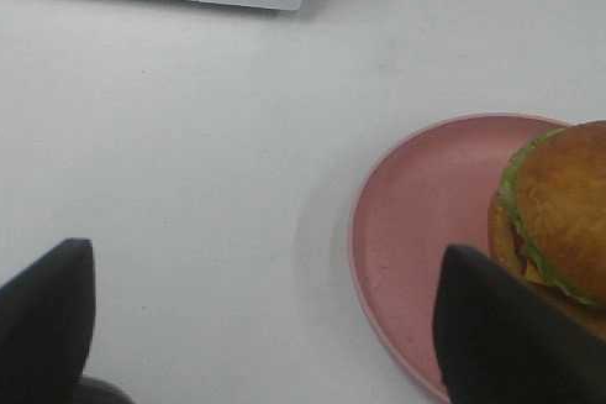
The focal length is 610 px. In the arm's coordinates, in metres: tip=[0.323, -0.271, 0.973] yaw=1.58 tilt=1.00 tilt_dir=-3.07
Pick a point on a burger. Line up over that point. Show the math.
Burger: at (591, 223)
Spot straight below the gripper: below the image
Error right in the image ≈ 0.135 m
Error up in the image ≈ 0.082 m
Image right, in the arm's axes = (cos(yaw), sin(yaw)) = (cos(1.58), sin(1.58)) = (-0.009, 1.000)
Image up, in the arm's axes = (-sin(yaw), cos(yaw)) = (-1.000, -0.009)
Move = error right · image right + error up · image up = 0.135 · (-0.009, 1.000) + 0.082 · (-1.000, -0.009) = (-0.083, 0.134) m
Target = tip + move = (0.323, -0.271) + (-0.083, 0.134) = (0.240, -0.137) m
Distance to move = √((-0.083)² + 0.134²) = 0.158 m
Lined up already (within 0.02 m)? 0.158 ≥ 0.02, so no
